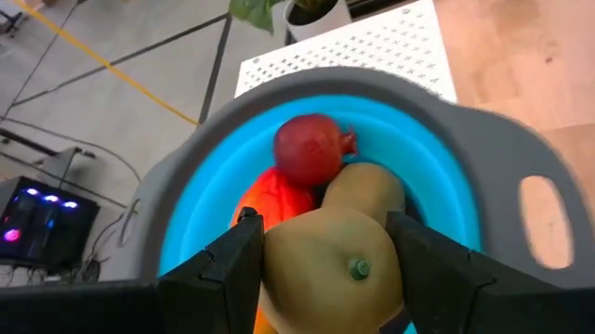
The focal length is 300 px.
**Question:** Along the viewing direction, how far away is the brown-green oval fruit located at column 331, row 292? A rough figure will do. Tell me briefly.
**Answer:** The brown-green oval fruit located at column 331, row 292 sits about 85 mm away.

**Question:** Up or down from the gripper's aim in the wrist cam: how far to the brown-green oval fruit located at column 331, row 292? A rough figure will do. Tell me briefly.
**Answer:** About 6 mm down.

